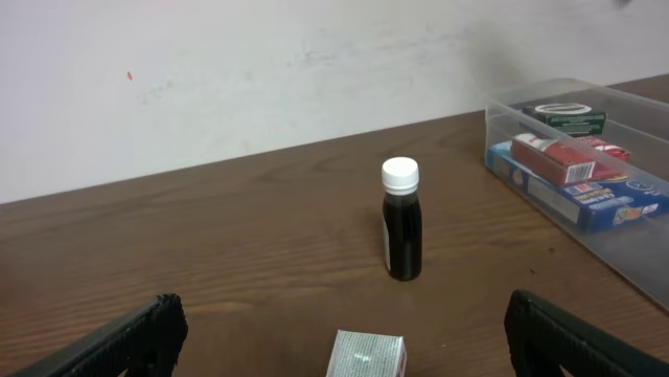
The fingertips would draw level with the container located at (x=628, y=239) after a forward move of 6 inches.
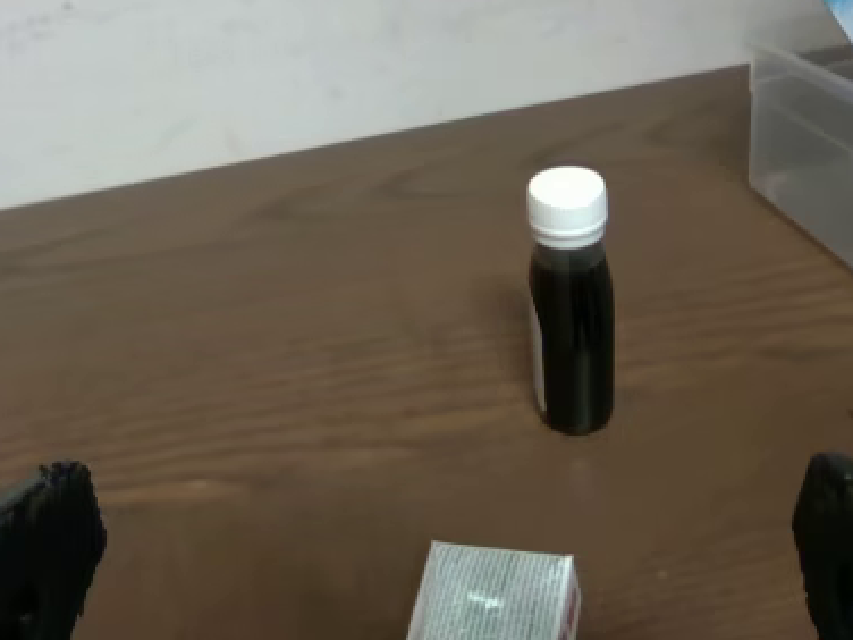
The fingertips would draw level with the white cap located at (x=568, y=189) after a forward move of 7 inches.
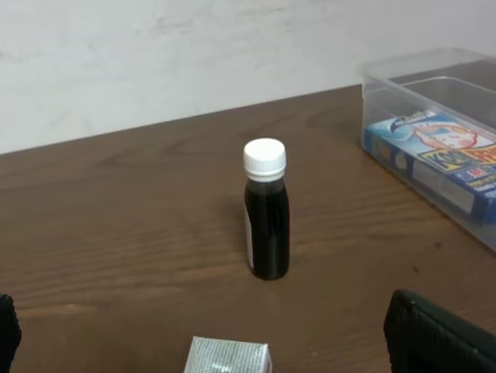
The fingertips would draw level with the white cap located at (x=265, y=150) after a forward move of 7 inches.
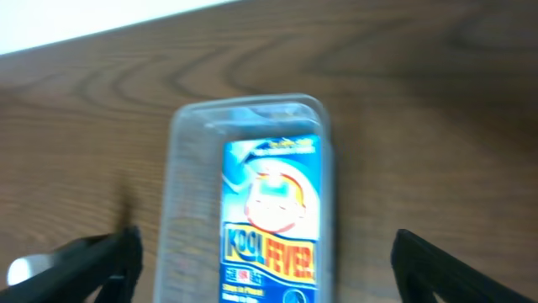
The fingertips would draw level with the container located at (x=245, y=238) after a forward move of 5 inches.
